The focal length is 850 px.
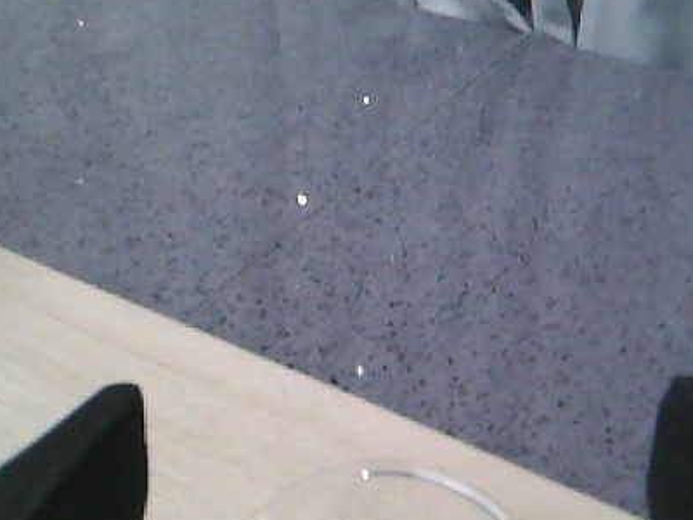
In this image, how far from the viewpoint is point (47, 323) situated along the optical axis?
264 mm

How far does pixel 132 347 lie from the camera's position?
0.26m

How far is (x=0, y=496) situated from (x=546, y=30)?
1.555ft

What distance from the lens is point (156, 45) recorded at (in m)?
0.49

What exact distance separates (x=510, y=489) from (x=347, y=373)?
77 mm

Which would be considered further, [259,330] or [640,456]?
[259,330]

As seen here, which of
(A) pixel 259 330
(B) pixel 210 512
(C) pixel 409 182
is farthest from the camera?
(C) pixel 409 182

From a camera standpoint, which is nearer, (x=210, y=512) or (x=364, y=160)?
(x=210, y=512)

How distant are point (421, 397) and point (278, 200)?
0.414ft

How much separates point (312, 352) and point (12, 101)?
0.24 m

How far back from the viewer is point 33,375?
0.25m

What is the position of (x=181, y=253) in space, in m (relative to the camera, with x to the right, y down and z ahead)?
(-0.062, -0.003, 0.325)

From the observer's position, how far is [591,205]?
0.36 m

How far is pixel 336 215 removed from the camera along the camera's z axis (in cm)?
34.8

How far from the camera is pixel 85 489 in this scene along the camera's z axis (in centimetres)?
9.7

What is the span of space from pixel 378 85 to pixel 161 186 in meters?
0.14

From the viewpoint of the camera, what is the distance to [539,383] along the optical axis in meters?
0.27

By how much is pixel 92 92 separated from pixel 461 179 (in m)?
0.20

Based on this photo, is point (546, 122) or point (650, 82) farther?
point (650, 82)

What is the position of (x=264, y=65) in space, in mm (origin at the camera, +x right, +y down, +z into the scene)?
(-46, -108, 471)

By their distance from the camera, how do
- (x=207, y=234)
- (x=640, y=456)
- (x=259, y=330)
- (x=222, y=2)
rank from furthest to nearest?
1. (x=222, y=2)
2. (x=207, y=234)
3. (x=259, y=330)
4. (x=640, y=456)

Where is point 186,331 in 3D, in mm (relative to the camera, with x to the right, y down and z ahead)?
(-47, 21, 259)

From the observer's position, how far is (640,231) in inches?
13.44
